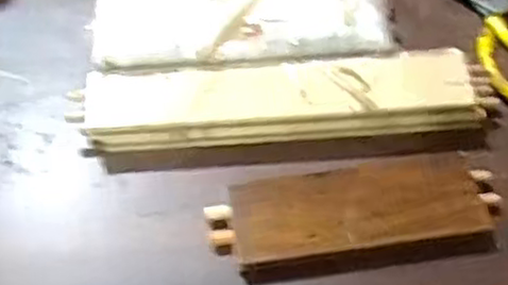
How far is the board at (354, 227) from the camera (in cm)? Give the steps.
Edge pixels: (208, 238), (498, 195)
True size ≈ 20.7 cm
Size in pixels = √((498 - 208)² + (238 - 195)²) = 293 px
Focal length ≈ 740 px
Distance = focal length × true size / size in pixels = 740 × 20.7 / 293 = 52.3 cm
